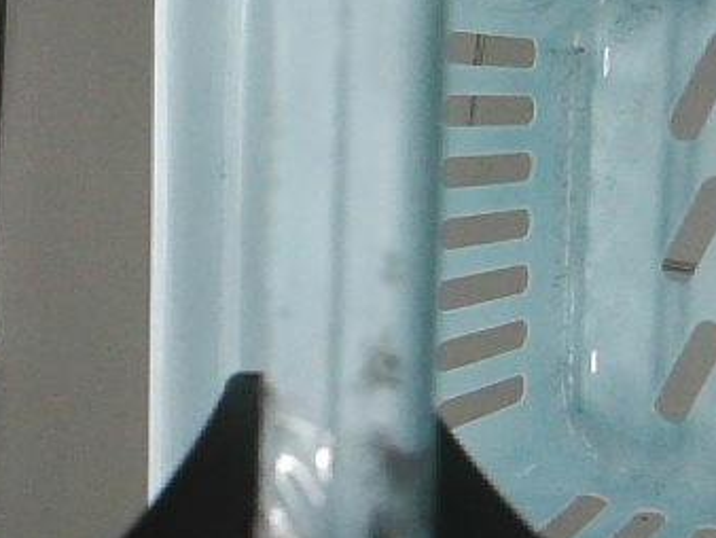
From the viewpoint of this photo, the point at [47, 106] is 2.020 m away.
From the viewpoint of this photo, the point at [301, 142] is 0.087 m away.
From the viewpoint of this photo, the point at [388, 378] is 0.086 m away.
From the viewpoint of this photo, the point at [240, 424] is 0.102 m away.
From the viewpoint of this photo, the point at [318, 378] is 0.087 m away.
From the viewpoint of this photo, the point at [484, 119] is 0.291 m away.
